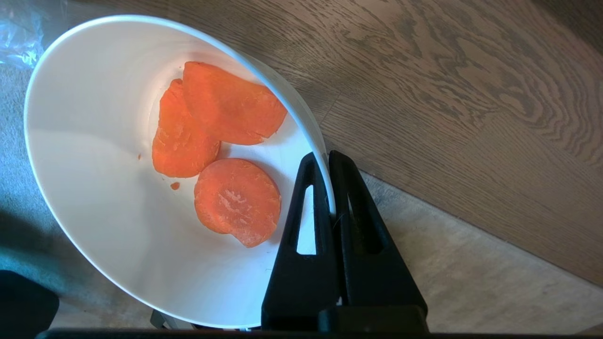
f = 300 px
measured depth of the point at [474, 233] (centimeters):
83.0
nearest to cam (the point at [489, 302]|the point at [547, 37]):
point at [547, 37]
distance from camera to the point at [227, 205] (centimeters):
14.2
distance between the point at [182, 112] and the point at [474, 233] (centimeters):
89.5
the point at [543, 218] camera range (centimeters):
78.7
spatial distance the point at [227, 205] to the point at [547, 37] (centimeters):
65.2
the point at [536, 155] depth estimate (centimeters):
67.2
